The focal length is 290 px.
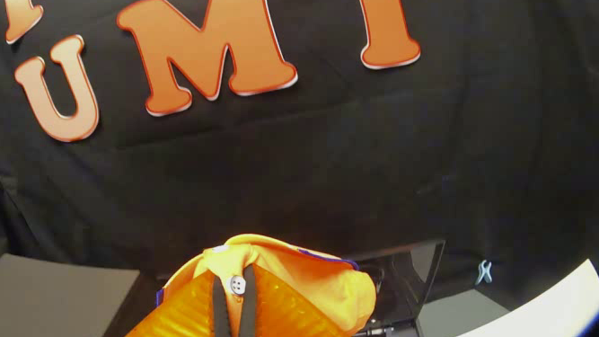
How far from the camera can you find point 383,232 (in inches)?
35.28

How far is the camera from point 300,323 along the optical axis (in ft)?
0.320

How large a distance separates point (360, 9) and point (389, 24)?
0.084 meters

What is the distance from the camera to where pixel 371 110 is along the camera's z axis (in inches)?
27.64

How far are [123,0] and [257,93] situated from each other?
0.439 meters

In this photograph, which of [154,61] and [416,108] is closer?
[154,61]

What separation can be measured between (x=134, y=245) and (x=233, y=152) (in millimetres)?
536

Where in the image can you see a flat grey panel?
[38, 319]

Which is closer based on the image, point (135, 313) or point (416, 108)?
point (135, 313)

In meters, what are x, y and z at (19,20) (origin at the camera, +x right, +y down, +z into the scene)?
(-0.803, -0.503, 0.424)

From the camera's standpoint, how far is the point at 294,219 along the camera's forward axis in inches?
32.33

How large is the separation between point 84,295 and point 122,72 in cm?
58.2

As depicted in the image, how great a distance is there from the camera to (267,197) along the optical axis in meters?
0.777

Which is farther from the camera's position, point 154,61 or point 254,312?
point 154,61

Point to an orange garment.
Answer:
(312, 297)

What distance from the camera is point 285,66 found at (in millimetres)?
621

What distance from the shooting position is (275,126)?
68.8 centimetres

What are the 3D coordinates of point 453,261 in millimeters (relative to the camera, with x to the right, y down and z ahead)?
(701, 467, 1067)

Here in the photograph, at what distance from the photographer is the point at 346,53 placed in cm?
62.6

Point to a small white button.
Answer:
(238, 284)
